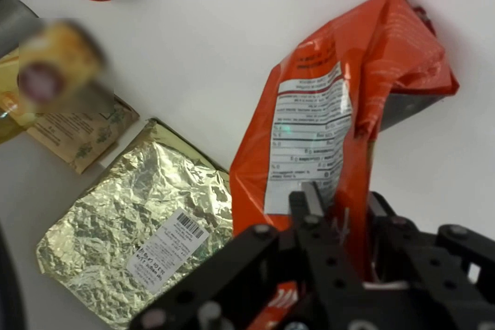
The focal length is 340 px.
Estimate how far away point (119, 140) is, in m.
0.568
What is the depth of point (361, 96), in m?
0.150
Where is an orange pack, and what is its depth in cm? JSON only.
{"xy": [310, 117], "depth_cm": 17.1}
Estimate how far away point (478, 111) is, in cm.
20.3
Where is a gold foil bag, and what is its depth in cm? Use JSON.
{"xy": [132, 224], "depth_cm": 48.9}
